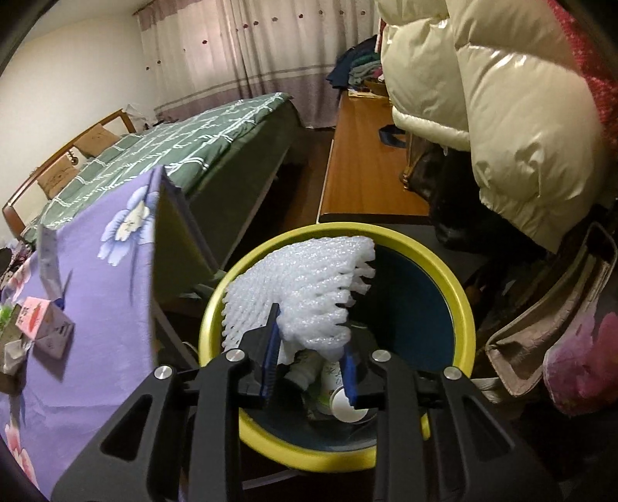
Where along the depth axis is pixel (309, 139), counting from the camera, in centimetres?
Approx. 237.8 centimetres
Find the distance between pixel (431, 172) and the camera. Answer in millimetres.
Approx. 419 millimetres
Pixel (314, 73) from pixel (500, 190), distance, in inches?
Approx. 106.0 inches
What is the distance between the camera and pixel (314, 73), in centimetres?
Approx. 203.4 centimetres
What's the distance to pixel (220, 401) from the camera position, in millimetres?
Approx. 54 millimetres
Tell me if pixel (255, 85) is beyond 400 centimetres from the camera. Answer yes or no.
No
